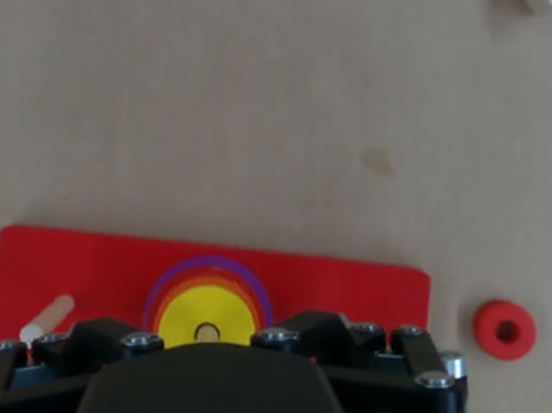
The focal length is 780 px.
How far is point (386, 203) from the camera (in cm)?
33.3
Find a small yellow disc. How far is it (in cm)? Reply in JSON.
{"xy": [208, 304], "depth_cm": 28.9}
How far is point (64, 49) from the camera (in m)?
0.34
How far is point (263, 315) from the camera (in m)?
0.30
